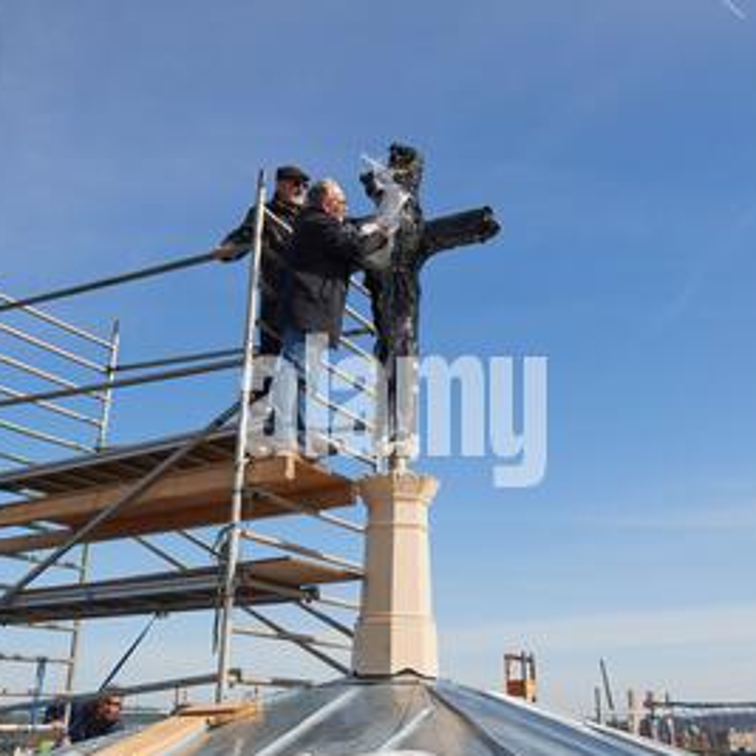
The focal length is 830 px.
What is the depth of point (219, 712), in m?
3.75
